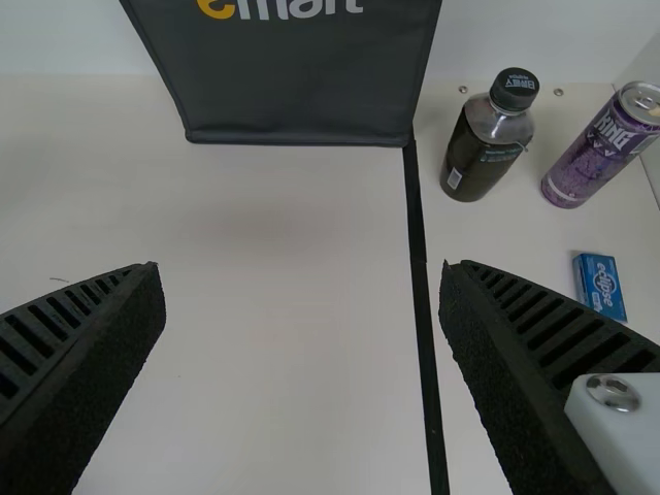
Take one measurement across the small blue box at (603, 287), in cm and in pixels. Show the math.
Real size ≈ 4.5 cm
Edges: (577, 293), (619, 284)
Size in the image = √((619 - 577)² + (293 - 284)²) = 43 px
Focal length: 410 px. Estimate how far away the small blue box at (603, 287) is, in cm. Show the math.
Depth = focal length · real size / size in the image = 410 · 4.5 / 43 = 42.9 cm
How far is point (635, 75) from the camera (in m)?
0.565
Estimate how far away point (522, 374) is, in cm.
7.2
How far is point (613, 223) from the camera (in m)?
0.501
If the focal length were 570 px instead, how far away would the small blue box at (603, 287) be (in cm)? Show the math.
Depth = focal length · real size / size in the image = 570 · 4.5 / 43 = 59.7 cm
